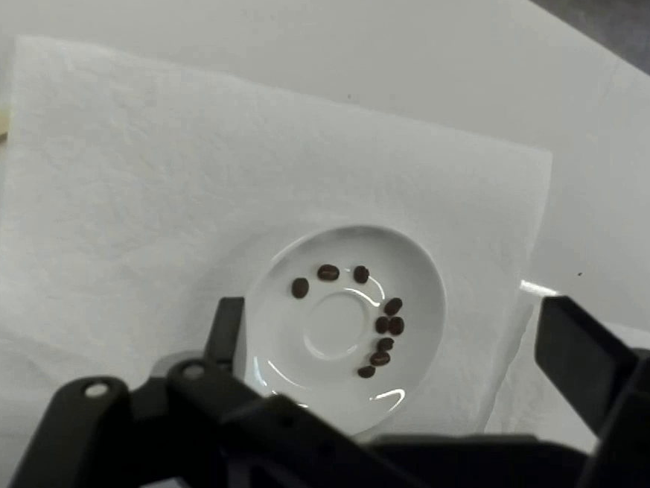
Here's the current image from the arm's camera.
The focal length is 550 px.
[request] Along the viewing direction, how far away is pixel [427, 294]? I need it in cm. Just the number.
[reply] 29.0
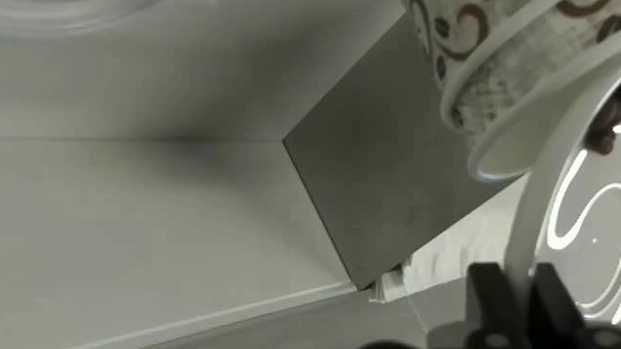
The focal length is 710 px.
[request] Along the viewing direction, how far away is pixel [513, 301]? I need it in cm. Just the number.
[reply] 14.0
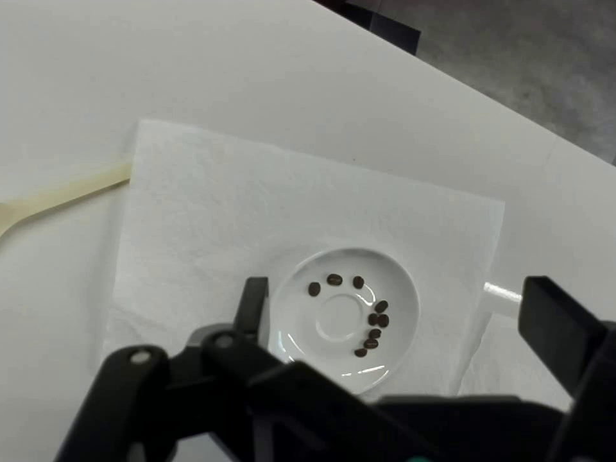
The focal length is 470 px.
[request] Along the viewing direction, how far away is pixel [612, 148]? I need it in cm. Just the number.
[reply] 137.3
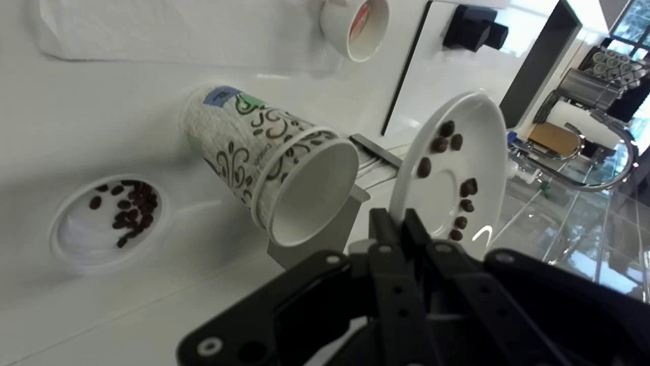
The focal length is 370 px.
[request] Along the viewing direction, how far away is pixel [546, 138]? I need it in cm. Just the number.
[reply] 149.9
